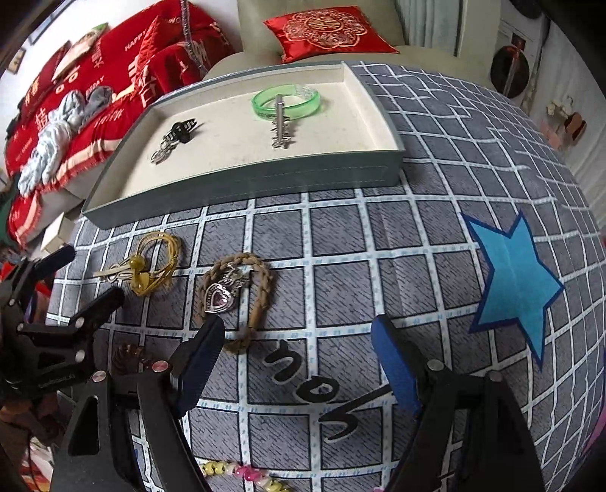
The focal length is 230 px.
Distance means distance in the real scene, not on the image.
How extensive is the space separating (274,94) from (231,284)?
0.232 metres

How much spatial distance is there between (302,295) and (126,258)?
6.08 inches

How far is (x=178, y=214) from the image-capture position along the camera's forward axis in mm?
173

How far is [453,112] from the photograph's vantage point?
199 mm

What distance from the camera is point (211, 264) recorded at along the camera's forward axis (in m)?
0.149

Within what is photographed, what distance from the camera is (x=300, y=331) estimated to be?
124 mm

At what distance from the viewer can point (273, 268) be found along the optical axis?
143 millimetres

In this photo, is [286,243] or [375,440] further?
[286,243]

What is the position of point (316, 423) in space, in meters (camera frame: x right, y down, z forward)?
(0.010, 0.087, 0.100)

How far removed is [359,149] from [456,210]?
9.4cm

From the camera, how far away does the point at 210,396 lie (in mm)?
112

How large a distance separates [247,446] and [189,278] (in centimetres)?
11.4

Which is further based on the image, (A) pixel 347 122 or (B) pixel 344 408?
(A) pixel 347 122

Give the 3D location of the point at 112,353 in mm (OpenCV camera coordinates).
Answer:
(-144, 74, 128)

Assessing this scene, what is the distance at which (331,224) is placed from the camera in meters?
0.151

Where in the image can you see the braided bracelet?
(242, 295)

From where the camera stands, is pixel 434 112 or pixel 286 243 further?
pixel 434 112

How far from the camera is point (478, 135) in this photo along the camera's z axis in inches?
7.12
